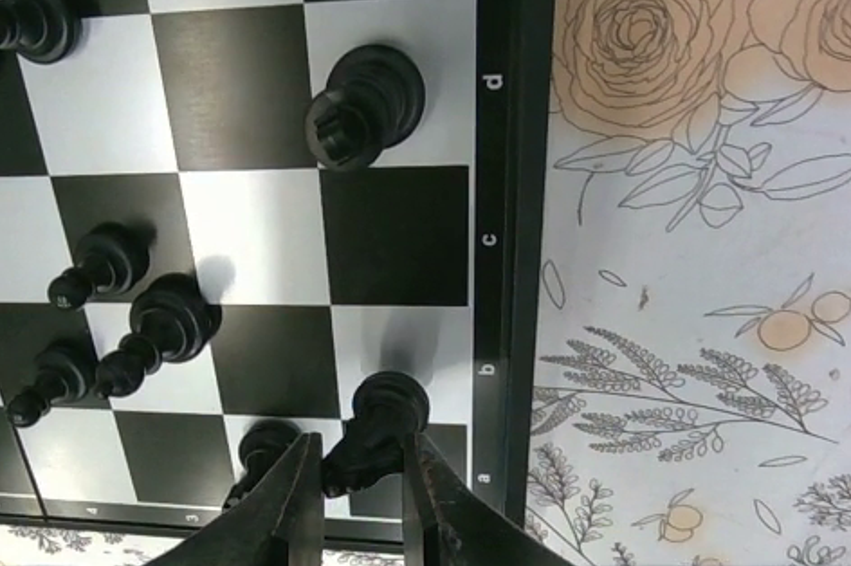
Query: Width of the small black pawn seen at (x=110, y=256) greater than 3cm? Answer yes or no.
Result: No
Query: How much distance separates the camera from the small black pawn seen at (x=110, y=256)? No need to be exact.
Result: It's roughly 16cm from the lens.
